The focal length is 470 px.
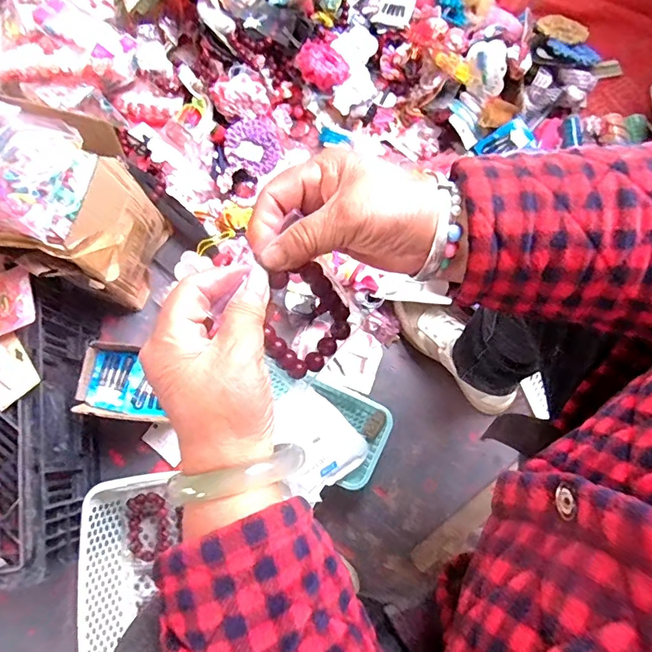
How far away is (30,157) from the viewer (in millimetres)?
529

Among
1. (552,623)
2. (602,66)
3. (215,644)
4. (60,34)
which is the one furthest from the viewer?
(602,66)

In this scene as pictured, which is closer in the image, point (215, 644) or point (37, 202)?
point (215, 644)

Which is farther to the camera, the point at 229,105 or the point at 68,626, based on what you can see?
the point at 229,105

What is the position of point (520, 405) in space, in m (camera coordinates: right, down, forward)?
(0.311, 0.126, 0.757)

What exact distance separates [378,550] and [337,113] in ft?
2.409

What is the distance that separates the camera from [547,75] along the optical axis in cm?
79.9

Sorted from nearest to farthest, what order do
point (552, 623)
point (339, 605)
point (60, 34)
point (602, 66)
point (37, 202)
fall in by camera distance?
1. point (552, 623)
2. point (339, 605)
3. point (37, 202)
4. point (60, 34)
5. point (602, 66)

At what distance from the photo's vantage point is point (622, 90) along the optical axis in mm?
881

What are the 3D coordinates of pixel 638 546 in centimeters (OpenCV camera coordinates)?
(11.3, 7.9, 17.1)

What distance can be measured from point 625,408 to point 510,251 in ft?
0.334

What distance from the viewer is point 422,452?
2.452 feet

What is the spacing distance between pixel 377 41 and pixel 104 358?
733 mm

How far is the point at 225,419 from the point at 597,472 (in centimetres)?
18.0

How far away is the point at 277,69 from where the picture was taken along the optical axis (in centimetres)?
84.8

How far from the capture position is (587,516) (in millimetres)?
199

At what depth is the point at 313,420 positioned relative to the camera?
686 mm

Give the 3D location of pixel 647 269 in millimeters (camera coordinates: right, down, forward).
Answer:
(171, -30, 252)

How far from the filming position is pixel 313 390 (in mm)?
736

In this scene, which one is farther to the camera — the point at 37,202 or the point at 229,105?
the point at 229,105

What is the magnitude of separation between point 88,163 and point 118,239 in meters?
0.097

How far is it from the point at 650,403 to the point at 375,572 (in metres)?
0.575

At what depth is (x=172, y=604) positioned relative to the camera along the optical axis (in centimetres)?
22.3
